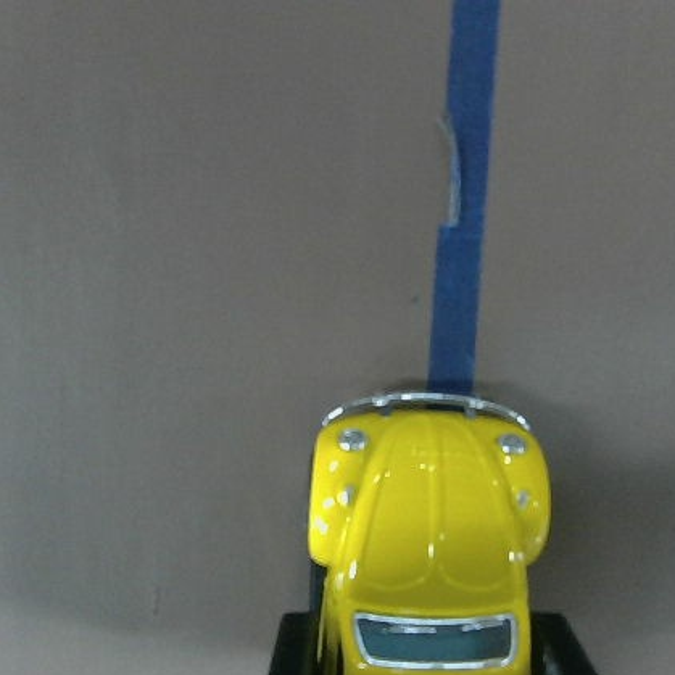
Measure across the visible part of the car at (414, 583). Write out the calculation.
Actual size ≈ 3.9 cm
Opposite edges: (318, 582), (528, 585)
Apparent size = √((528 - 318)² + (585 - 582)²) = 210 px
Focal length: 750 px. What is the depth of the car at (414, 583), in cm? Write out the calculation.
Depth = focal length · actual size / apparent size = 750 · 3.9 / 210 = 13.9 cm
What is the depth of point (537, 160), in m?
0.157
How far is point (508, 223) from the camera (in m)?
0.159
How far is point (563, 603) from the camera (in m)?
0.170
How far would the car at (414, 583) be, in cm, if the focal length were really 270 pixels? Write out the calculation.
Depth = focal length · actual size / apparent size = 270 · 3.9 / 210 = 5.0 cm
